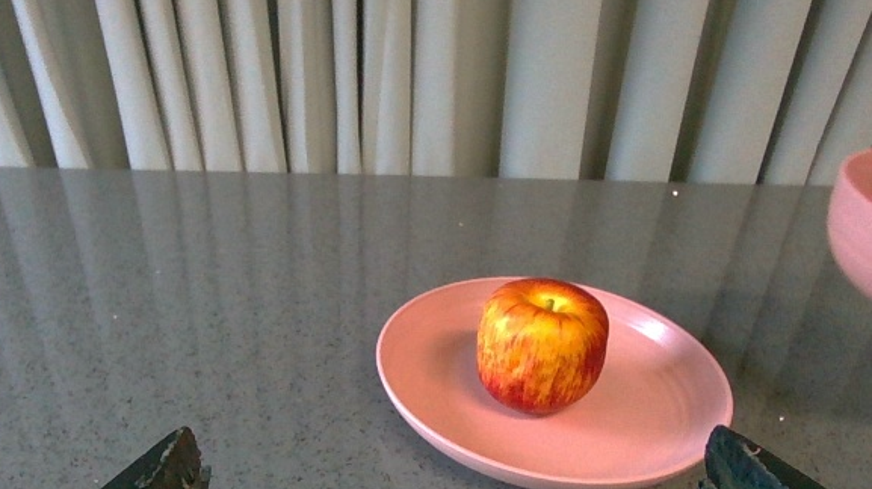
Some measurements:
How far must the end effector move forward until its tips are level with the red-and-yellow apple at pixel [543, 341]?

Around 0.172 m.

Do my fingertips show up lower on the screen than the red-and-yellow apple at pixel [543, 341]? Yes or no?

Yes.

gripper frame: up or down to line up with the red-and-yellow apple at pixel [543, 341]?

Down.

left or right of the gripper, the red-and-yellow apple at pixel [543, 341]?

Right.

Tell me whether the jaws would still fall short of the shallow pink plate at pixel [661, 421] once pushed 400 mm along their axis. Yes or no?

No.

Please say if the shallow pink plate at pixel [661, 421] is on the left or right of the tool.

Right.

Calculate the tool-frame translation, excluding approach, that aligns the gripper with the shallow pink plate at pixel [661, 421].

Right 0.141 m, down 0.149 m.

